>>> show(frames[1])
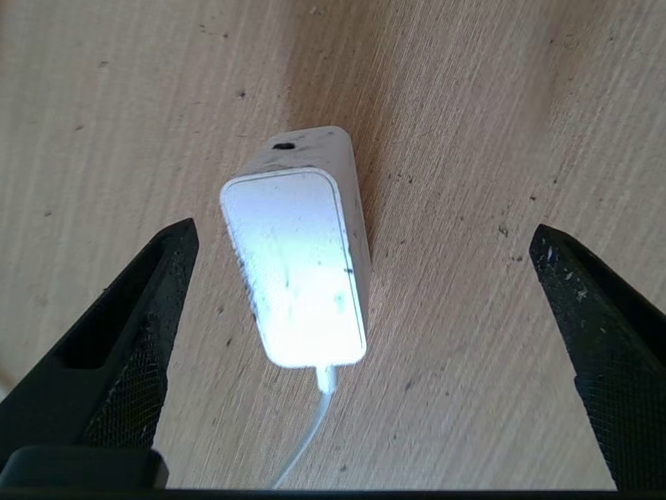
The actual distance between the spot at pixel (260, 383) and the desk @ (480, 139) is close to 12.2cm.
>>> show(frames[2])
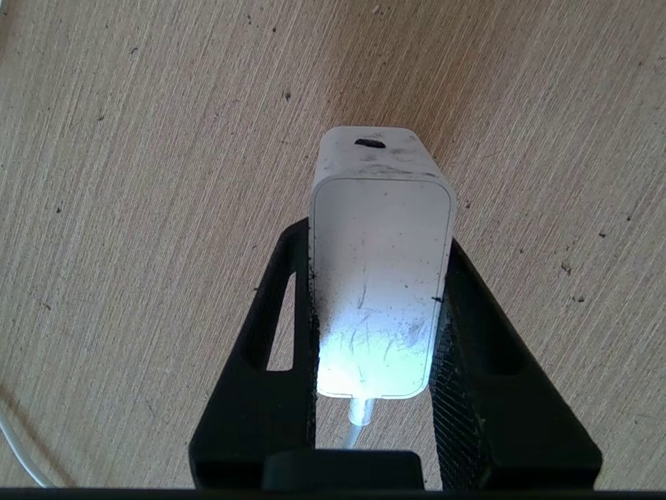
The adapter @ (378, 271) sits 9.7cm from the camera.
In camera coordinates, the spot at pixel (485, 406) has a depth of 7.2cm.
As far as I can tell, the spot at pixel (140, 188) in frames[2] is 15.8cm from the camera.
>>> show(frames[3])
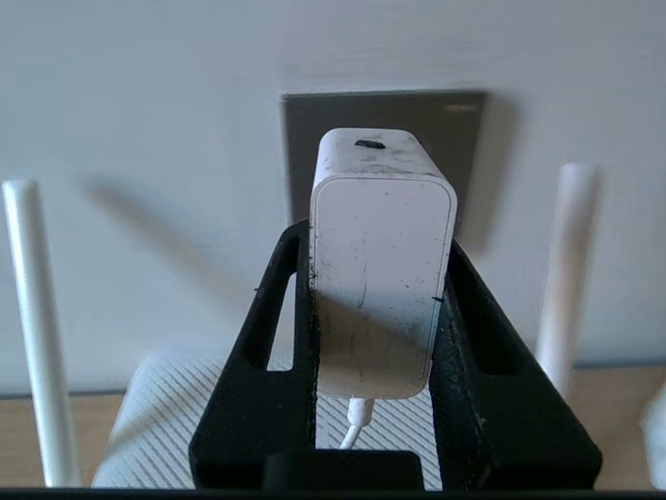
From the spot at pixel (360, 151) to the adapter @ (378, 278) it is 3.0cm.
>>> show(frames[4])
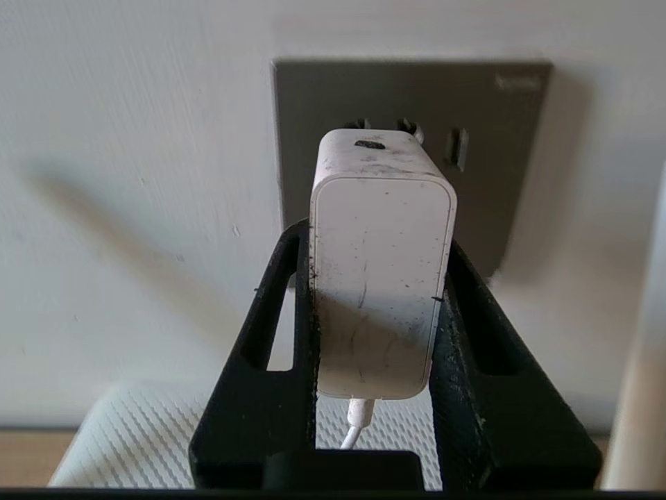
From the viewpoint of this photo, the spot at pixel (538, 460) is 6.2cm away.
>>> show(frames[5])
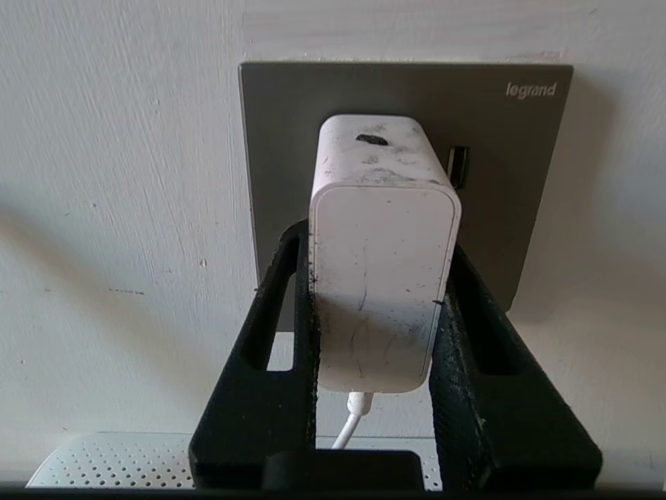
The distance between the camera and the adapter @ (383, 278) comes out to 9.6cm.
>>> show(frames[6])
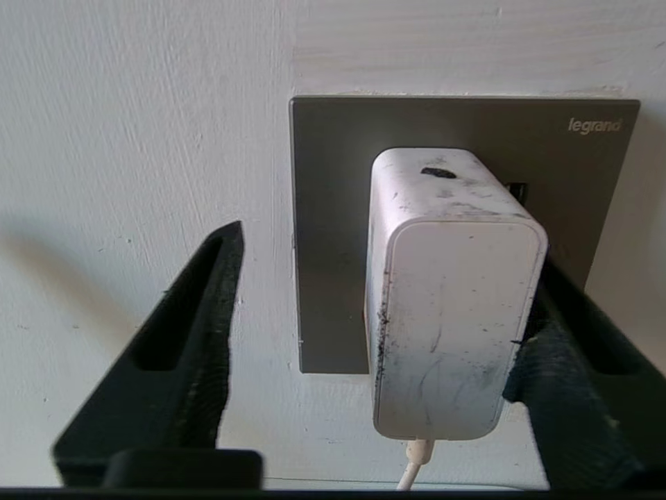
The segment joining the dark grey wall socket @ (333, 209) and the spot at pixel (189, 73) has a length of 5.2cm.
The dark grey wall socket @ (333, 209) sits 12.4cm from the camera.
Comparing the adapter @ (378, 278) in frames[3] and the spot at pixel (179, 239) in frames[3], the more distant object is the spot at pixel (179, 239) in frames[3].
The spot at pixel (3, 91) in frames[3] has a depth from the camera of 18.5cm.
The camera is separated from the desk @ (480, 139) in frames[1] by 15.1cm.
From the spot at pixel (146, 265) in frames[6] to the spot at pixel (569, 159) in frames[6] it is 12.7cm.
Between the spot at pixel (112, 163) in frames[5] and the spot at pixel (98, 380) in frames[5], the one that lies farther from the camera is the spot at pixel (98, 380) in frames[5].
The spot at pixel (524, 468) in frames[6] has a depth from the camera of 17.9cm.
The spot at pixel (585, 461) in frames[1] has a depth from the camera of 16.4cm.
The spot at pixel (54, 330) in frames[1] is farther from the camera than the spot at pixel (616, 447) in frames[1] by 11.2cm.
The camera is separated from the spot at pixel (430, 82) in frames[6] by 11.7cm.
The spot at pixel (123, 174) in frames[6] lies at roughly 13.0cm from the camera.
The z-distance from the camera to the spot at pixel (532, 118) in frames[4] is 15.0cm.
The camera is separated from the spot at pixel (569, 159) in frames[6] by 11.8cm.
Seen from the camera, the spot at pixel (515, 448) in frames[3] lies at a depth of 6.5cm.
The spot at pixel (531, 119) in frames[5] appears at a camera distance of 12.4cm.
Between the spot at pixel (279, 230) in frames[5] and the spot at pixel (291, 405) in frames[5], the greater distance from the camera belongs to the spot at pixel (279, 230) in frames[5].
